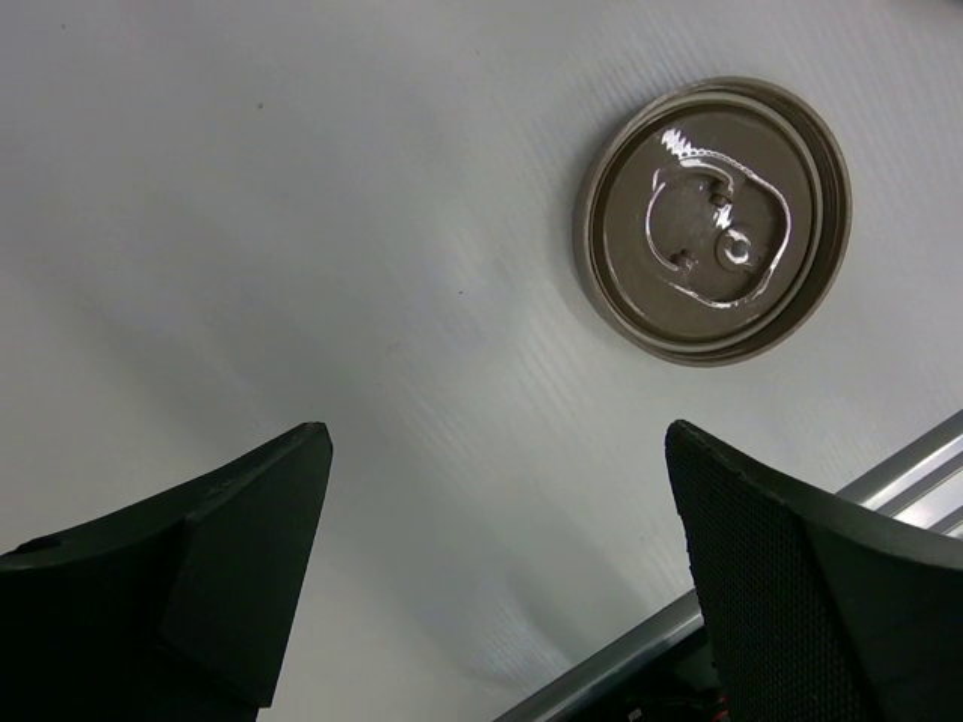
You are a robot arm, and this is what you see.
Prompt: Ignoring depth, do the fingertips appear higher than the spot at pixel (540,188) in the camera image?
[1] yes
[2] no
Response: [2]

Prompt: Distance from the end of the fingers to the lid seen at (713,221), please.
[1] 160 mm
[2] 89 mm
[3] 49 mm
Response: [1]

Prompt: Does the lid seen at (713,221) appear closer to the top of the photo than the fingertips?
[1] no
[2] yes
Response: [2]

